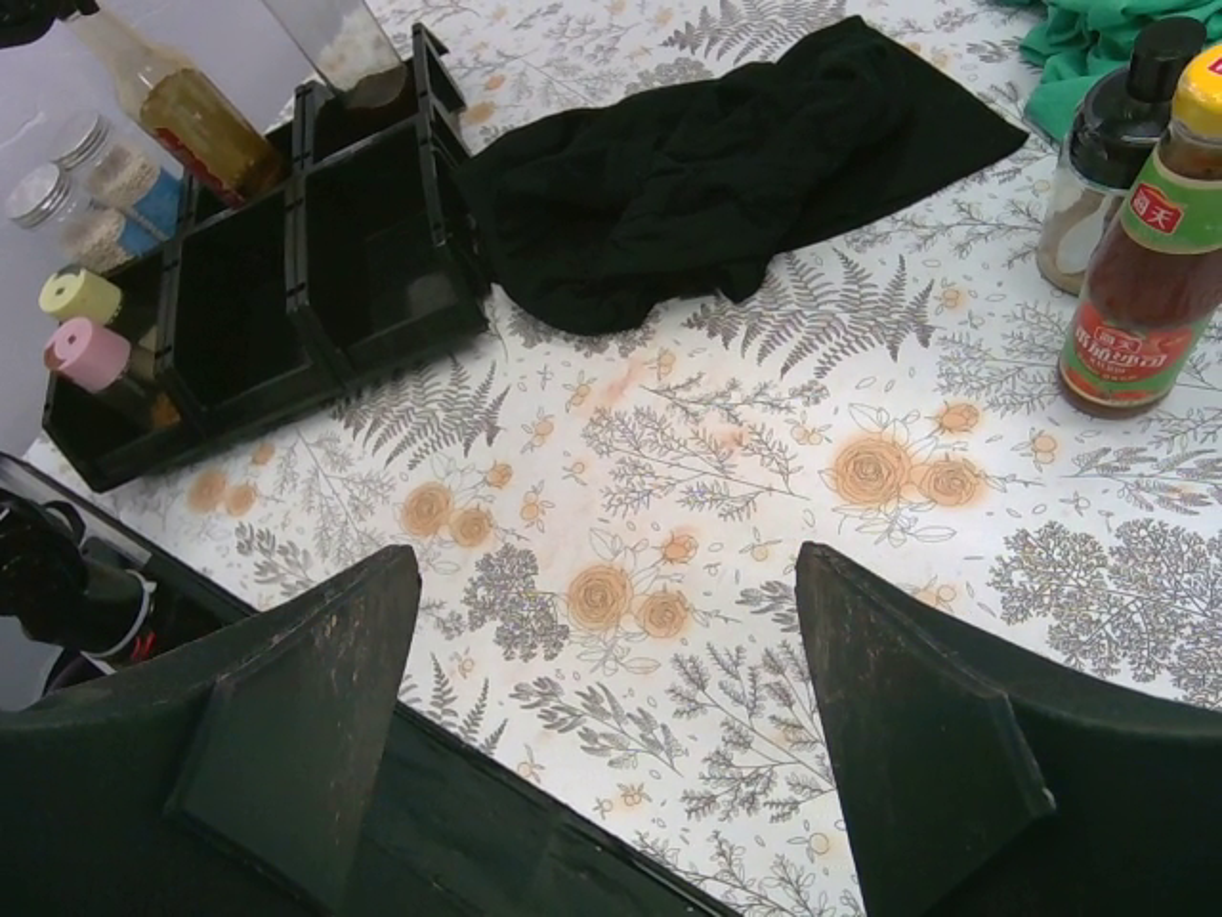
If the bottle at pixel (1152, 291) gets picked up only if it is not farther from the camera than the yellow cap at pixel (73, 295), does the bottle at pixel (1152, 291) get picked up?
yes
Scanning the image column by column from left to right, which do you reach first, the bottle at pixel (1152, 291) or the yellow cap at pixel (73, 295)?
the yellow cap
Knock the bottle at pixel (1152, 291) into the yellow cap at pixel (73, 295): which way does the yellow cap at pixel (73, 295) go on camera, right or left?
left
If I tell someone to run a cable straight from the camera to one object, which needs less cable, the bottle at pixel (1152, 291) or the yellow cap at pixel (73, 295)?
the bottle
Pulling the black tray at pixel (302, 295) to centre it in the picture: is the leading edge its left or right side?
right
